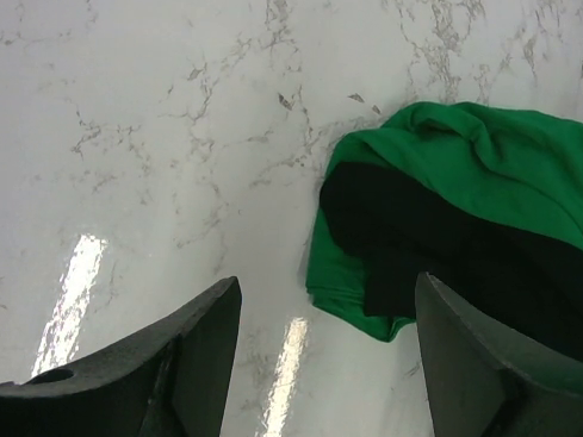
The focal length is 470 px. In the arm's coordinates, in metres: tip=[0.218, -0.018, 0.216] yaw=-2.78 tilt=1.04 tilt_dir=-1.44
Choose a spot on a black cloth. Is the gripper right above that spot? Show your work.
Black cloth: at (532, 281)
Spot straight below the gripper: (227, 287)
Offset right in the picture: about 0.199 m
Offset up in the picture: about 0.003 m
Picture right, in the arm's axes = (cos(yaw), sin(yaw)) = (cos(-2.78), sin(-2.78)) = (-0.935, -0.354)
Picture up, in the arm's axes = (-sin(yaw), cos(yaw)) = (0.354, -0.935)
Move = offset right * picture right + offset up * picture up = 0.199 * (-0.935, -0.354) + 0.003 * (0.354, -0.935) = (-0.185, -0.073) m
New position = tip + move = (0.218, -0.018) + (-0.185, -0.073) = (0.033, -0.091) m
Length of the move = sqrt((-0.185)^2 + (-0.073)^2) = 0.199 m
Lined up (within 0.02 m)? 0.199 >= 0.02, so no
